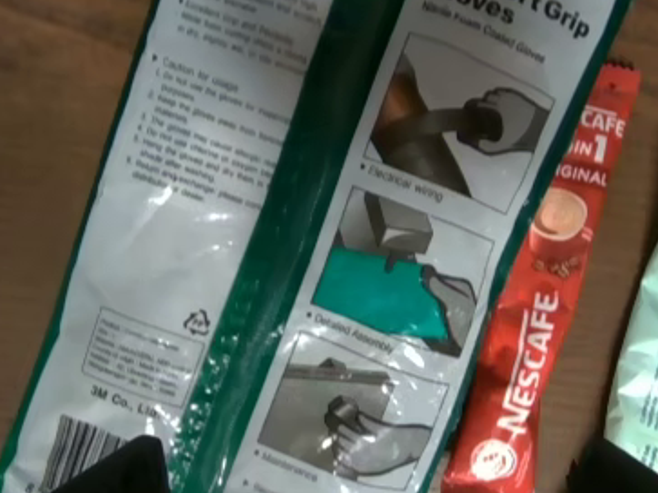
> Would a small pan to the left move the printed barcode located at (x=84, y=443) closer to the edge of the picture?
No
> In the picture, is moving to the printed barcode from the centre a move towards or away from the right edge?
Away from
